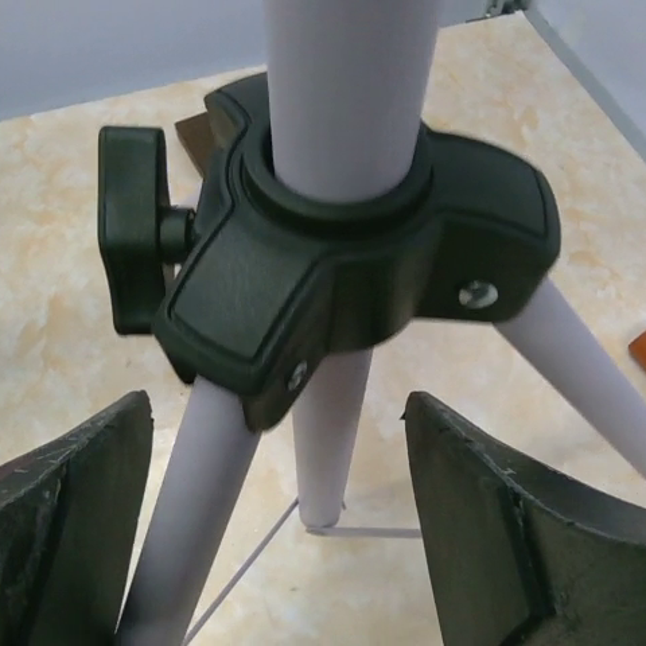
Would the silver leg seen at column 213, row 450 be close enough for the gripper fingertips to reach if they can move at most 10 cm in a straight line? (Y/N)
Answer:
Y
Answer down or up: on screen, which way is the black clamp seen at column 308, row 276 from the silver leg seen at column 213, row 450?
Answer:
up
